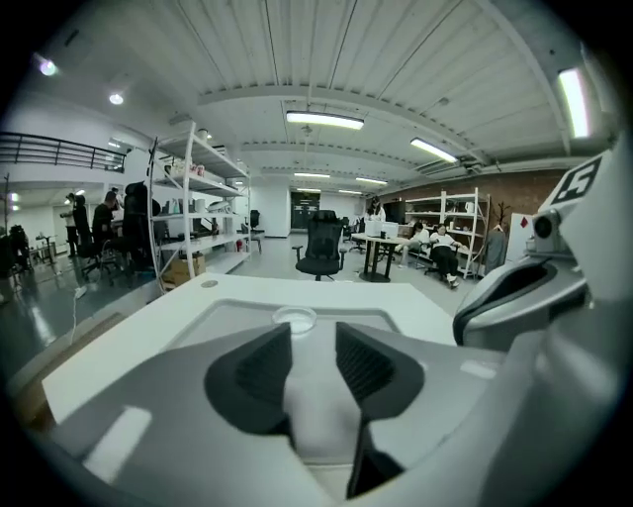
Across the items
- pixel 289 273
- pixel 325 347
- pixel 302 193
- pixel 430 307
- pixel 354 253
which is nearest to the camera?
pixel 325 347

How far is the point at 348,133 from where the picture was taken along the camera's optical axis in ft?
8.152

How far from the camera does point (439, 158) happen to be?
263.1 centimetres

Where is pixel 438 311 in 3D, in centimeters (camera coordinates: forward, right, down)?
(30.7, 31.7, 15.1)

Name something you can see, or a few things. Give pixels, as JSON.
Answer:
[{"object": "cup", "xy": [294, 320]}]

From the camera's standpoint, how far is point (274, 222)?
5.381m

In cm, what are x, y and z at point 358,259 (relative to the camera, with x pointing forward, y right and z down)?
(349.9, 102.0, 16.2)

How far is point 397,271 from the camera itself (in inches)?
109.40

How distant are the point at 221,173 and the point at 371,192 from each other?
454.8 cm

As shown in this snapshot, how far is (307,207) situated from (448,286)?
180.87 inches

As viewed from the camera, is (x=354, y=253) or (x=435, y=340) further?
(x=354, y=253)

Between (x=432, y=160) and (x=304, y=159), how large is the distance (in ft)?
11.184

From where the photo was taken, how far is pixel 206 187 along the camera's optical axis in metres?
1.636

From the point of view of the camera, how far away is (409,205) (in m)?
4.347

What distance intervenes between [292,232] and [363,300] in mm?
5362

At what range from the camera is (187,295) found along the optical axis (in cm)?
32.6

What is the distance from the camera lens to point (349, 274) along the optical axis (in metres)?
2.564

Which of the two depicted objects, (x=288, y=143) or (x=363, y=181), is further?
(x=363, y=181)
